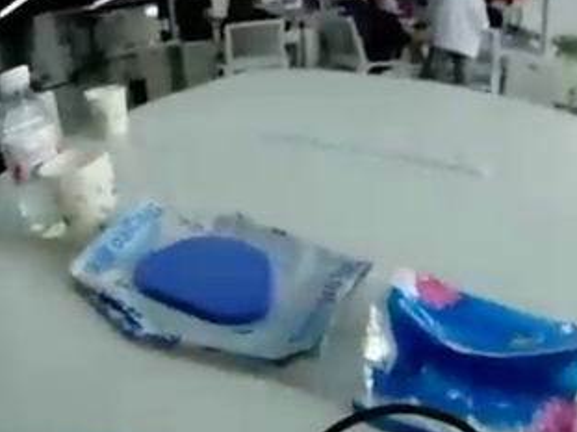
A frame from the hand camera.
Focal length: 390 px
more remote of the surface at (219, 332) and the surface at (433, 368): the surface at (219, 332)
camera-to-surface at (394, 34) distance: 2547 mm
the surface at (284, 228)/the surface at (71, 406) closer to camera: the surface at (71, 406)
farther item, the surface at (234, 12) vs the surface at (10, 221): the surface at (234, 12)
straight-line distance the surface at (219, 332) to the surface at (10, 221): 364 mm
